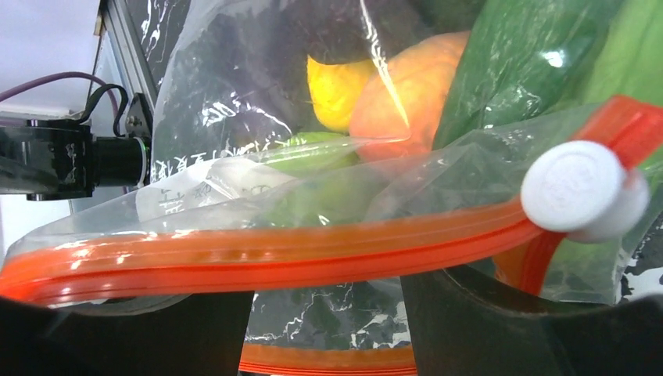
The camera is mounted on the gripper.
The answer for where the green cucumber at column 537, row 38 is vertically in the image relative to the white slider is up.
The correct sideways move for the gripper to avoid the green cucumber is to the left.
the green cucumber is the destination; in depth from the camera, the white slider goes farther
For horizontal centring in the image, the white slider has to move to the left.
